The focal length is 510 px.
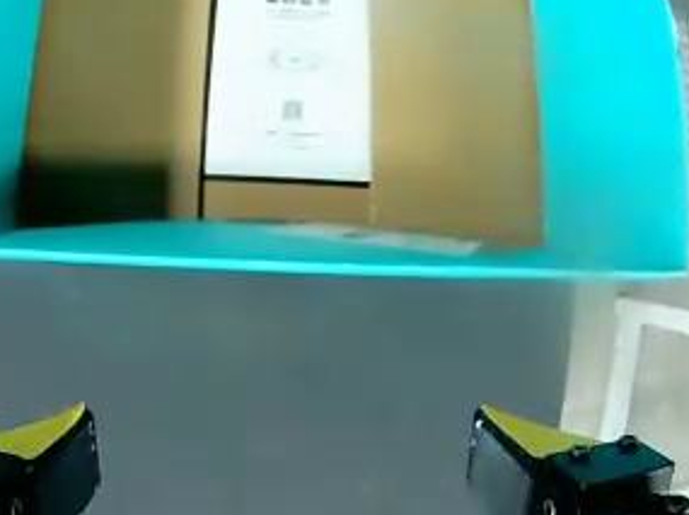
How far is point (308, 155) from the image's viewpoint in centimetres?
34.4

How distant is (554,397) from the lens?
382mm

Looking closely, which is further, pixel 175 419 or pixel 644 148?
pixel 175 419

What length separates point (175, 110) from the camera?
330 millimetres

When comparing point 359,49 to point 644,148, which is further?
point 359,49

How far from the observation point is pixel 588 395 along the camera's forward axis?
3.927ft

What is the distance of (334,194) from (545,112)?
0.171 m

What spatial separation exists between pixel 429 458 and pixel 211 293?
0.676 feet

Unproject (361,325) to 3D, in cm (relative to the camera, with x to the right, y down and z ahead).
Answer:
(1.2, 4.7, 35.7)

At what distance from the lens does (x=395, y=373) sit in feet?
1.189

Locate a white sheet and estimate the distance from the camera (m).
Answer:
(291,73), 0.340 m

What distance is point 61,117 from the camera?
12.51 inches

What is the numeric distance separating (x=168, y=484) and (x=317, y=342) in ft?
0.529

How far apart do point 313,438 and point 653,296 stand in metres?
1.121

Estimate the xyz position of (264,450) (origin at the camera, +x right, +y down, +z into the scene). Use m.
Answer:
(-0.056, 0.142, 0.353)

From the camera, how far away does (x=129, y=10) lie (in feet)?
1.052

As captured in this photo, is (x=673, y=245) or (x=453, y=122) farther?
(x=453, y=122)

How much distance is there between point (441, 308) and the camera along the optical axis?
364 mm
